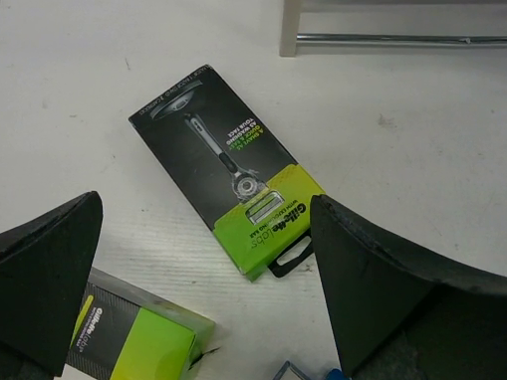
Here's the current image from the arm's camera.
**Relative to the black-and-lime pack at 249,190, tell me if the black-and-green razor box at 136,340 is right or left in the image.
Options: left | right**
left

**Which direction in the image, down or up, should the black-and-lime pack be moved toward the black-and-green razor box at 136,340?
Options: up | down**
down

